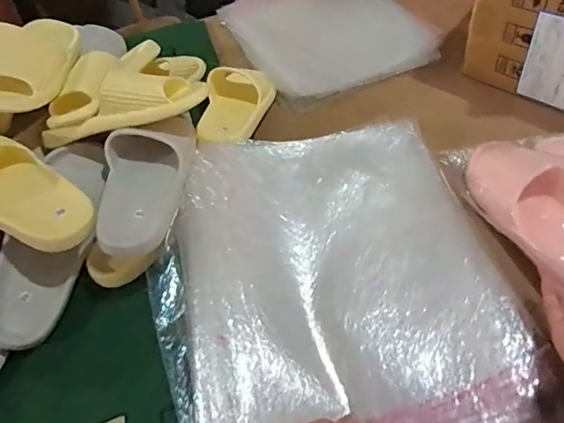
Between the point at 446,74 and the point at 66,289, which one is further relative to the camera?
the point at 446,74

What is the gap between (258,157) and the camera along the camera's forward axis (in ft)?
2.100

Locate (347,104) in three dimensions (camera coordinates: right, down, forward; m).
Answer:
(0.114, -0.183, 0.758)

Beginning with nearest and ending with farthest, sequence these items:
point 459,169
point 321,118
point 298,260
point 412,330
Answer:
point 412,330
point 298,260
point 459,169
point 321,118

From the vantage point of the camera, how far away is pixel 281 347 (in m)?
0.518

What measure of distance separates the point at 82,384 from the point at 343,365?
296 mm

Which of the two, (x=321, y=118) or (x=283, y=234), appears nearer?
(x=283, y=234)

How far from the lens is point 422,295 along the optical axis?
0.540m

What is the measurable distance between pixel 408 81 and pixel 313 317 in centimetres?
44.8

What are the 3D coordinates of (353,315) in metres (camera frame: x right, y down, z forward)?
(0.085, 0.115, 0.543)

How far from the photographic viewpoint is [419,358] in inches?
19.94

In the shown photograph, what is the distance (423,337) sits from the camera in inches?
20.32

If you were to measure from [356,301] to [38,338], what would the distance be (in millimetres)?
375

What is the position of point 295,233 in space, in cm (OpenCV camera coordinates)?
(2.0, 2.5, 59.8)

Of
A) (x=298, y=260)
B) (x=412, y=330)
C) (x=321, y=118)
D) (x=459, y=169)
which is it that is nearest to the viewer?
(x=412, y=330)

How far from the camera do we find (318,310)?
0.553m

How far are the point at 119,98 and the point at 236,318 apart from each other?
11.46 inches

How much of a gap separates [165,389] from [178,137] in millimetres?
301

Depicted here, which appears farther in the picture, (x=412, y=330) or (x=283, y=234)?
(x=283, y=234)

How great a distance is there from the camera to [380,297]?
54.8 cm

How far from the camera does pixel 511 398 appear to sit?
47.0 centimetres

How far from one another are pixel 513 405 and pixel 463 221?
20.7cm

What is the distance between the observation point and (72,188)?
1.844 feet
